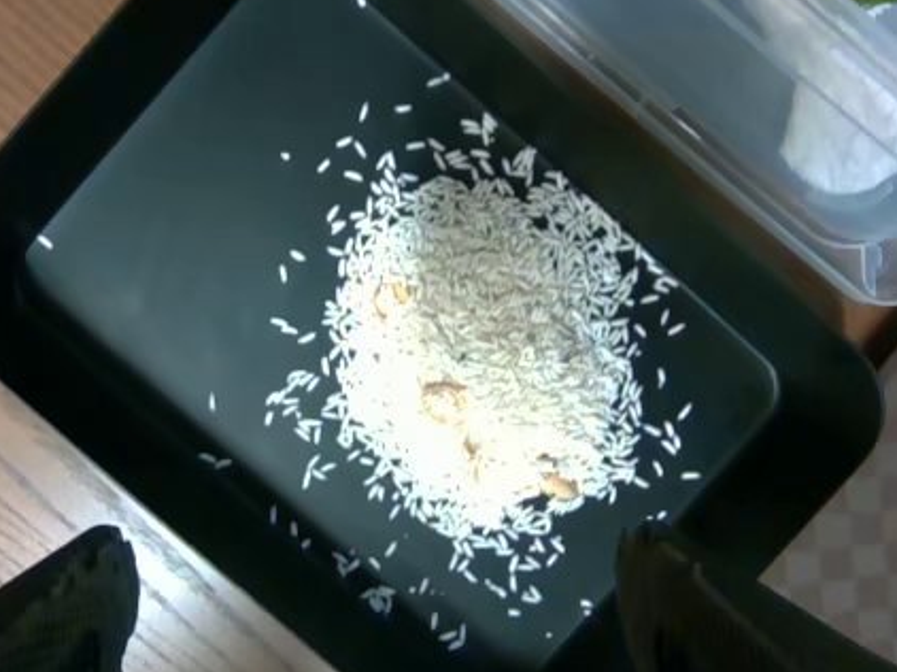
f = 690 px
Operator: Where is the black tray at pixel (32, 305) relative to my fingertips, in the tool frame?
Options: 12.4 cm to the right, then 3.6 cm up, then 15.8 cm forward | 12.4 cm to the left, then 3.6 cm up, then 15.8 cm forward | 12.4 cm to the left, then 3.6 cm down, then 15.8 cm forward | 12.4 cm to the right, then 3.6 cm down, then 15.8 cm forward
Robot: 12.4 cm to the left, then 3.6 cm down, then 15.8 cm forward
